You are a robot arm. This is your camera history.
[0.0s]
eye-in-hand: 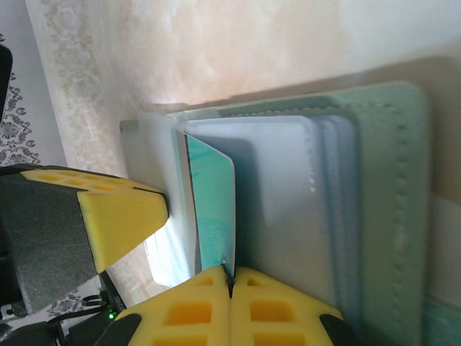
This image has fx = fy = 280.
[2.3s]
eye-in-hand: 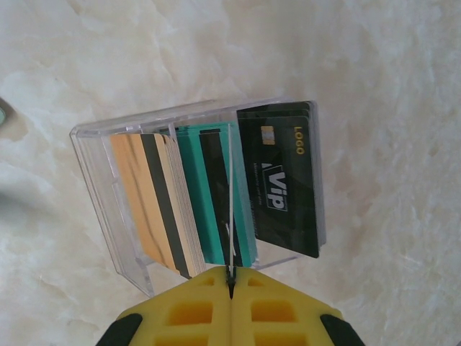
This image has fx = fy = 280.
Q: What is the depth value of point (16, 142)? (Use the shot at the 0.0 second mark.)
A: About 50.3 centimetres
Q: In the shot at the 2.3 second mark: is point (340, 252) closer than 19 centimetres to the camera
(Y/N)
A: N
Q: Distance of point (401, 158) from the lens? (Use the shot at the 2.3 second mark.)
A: About 30.2 centimetres
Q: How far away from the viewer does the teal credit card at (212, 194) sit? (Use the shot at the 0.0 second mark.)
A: About 9.8 centimetres
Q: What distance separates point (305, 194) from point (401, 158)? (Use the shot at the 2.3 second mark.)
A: About 20.3 centimetres
